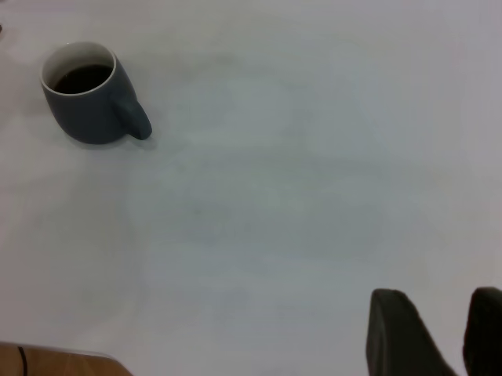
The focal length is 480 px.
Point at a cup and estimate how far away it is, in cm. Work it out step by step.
Position in the image: (91, 97)
Edges: (66, 44), (112, 142)
Span in the image = √((112 − 66)² + (142 − 44)²) = 108 px
True span ≈ 11.9 cm
Depth = focal length × true span / span in the image = 480 × 11.9 / 108 = 52.9 cm
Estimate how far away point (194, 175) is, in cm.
54.9
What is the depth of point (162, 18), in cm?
66.7
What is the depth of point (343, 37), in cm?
65.2
